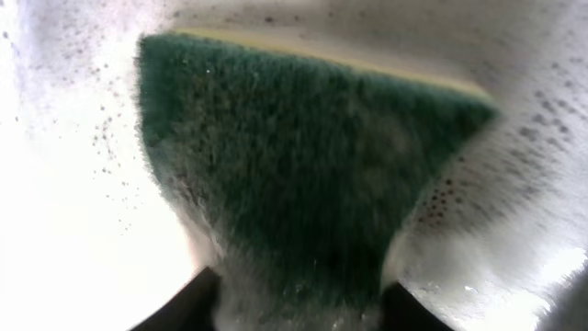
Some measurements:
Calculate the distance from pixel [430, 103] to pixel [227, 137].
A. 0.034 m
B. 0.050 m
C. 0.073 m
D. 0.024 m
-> B
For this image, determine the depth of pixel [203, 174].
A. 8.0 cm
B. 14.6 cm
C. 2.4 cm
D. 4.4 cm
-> A
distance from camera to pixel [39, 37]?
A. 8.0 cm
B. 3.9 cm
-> A
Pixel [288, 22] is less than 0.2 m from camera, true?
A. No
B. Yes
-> B
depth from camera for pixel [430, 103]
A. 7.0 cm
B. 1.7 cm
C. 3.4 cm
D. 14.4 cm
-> A
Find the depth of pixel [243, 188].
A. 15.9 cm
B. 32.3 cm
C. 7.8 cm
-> C
